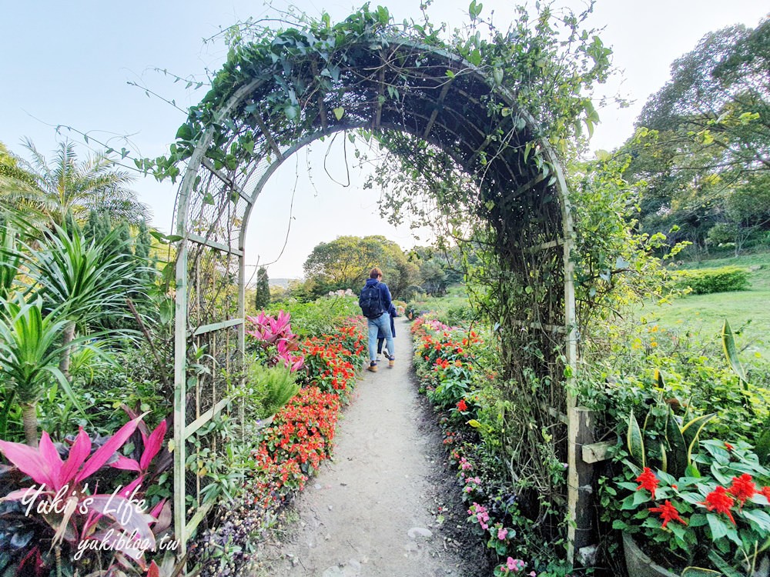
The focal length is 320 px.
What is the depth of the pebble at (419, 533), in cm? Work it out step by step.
Edge pixels: (407, 532), (432, 532)
Actual size ≈ 16.7 cm
Size in the image = 432 - 407 = 25 px
Depth = focal length · actual size / size in the image = 320 · 16.7 / 25 = 213.8 cm
